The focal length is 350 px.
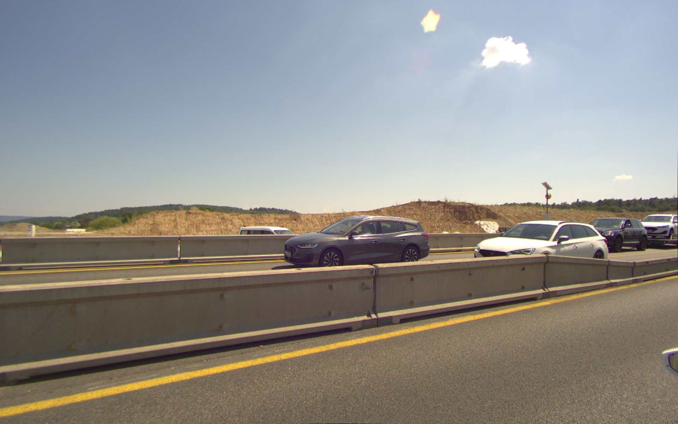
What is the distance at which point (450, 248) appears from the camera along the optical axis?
51.0ft

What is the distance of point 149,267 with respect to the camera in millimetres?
9012

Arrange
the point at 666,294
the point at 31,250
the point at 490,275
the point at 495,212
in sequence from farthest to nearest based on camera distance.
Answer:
1. the point at 495,212
2. the point at 31,250
3. the point at 666,294
4. the point at 490,275

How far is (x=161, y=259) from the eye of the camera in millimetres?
10126

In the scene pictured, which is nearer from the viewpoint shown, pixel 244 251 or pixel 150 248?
pixel 150 248

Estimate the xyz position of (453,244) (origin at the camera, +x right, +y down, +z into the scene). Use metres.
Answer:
(5.09, 1.30, 15.84)

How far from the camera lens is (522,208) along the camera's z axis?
70.4m

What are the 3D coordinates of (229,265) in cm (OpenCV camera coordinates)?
(-313, 136, 972)

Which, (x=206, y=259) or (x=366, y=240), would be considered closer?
(x=366, y=240)

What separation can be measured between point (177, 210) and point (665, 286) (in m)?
55.0

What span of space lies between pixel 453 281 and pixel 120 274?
736 cm

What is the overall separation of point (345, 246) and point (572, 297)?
5.16 metres

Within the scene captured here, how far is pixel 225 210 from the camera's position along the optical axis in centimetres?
5649

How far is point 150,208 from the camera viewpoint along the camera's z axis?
50846mm

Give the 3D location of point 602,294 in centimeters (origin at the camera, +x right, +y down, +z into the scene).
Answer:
(514, 152, 683)

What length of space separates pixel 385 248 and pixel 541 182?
16201 millimetres

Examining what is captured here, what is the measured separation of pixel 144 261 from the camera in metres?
10.2

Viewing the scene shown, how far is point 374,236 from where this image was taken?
9971 millimetres

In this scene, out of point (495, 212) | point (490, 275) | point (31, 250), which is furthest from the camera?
point (495, 212)

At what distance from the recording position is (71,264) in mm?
9211

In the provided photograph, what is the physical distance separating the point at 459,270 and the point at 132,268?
26.1 feet

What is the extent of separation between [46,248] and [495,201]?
241 ft

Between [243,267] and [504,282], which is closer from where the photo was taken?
[504,282]
